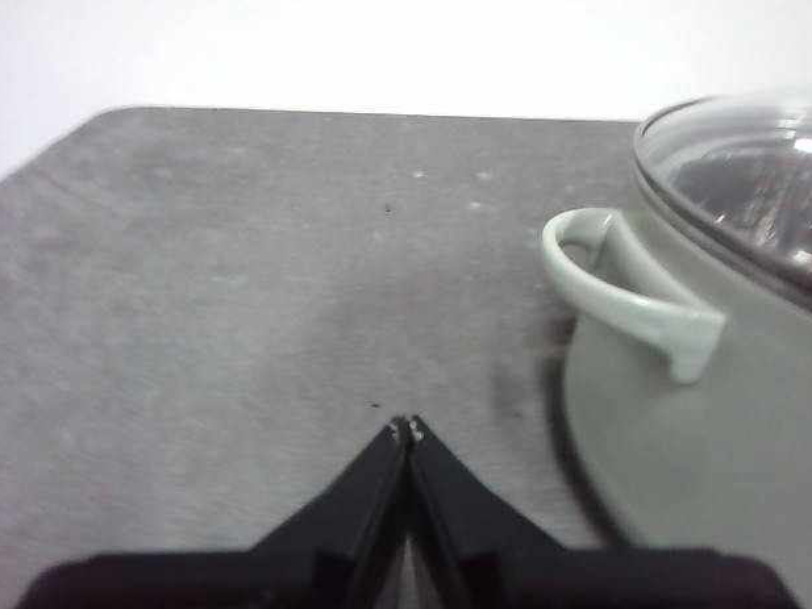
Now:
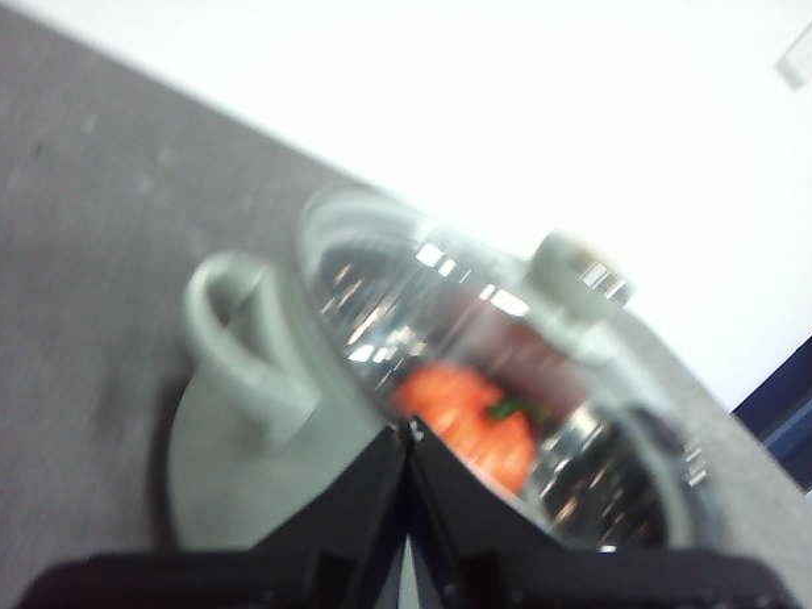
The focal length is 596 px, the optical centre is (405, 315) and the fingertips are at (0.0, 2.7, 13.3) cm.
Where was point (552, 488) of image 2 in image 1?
out of view
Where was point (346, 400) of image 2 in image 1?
[772, 297]
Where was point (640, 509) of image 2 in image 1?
out of view
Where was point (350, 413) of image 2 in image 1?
[783, 310]
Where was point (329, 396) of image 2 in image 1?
[743, 303]
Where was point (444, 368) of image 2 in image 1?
out of view
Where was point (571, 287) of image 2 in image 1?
out of view
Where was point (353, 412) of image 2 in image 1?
[786, 307]
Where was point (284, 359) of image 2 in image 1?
[668, 286]
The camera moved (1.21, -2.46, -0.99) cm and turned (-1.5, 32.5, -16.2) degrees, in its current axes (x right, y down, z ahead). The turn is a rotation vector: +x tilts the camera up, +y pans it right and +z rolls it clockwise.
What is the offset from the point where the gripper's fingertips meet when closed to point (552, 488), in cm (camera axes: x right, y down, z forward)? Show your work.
Match in image 1: out of view, so can't triangulate
Estimated depth ≈ 35.8 cm
Right of the camera = (x − centre x) × depth ÷ focal length = (552 − 405) × 35.8 ÷ 596 = 8.8 cm
Down from the camera = (y − centre y) × depth ÷ focal length = (488 − 315) × 35.8 ÷ 596 = 10.4 cm
From the fingertips = (right, down, depth) − fingertips = (8.8, 10.4, 35.8) − (0.0, 2.7, 13.3) = (8.8, 7.7, 22.5) cm
Would the fingertips close on that exact spot? no
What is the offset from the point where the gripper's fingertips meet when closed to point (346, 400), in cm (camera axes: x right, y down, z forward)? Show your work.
Match in image 1: (772, 297)
Lens distortion: small
With the camera's turn undone = (772, 297) rotated by (1.5, -32.5, 16.2) degrees = (394, 329)
Parallax in y = 329 − 400 = -71 px
Pixels from centre = 329 − 315 = 14 px
Depth = (focal length × move down − pixels from centre × move ahead) ÷ parallax = (596 × (-2.46) − 14 × (-0.99)) ÷ (-71) = (-1466.16 − (-13.86)) ÷ (-71) = -1452.3 ÷ (-71) = 20.5 cm
Right of the camera = (x − centre x) × depth ÷ focal length = (346 − 405) × 20.5 ÷ 596 = -2.0 cm
Down from the camera = (y − centre y) × depth ÷ focal length = (400 − 315) × 20.5 ÷ 596 = 2.9 cm
From the fingertips = (right, down, depth) − fingertips = (-2.0, 2.9, 20.5) − (0.0, 2.7, 13.3) = (-2.0, 0.2, 7.2) cm
Would the fingertips close on that exact spot? no
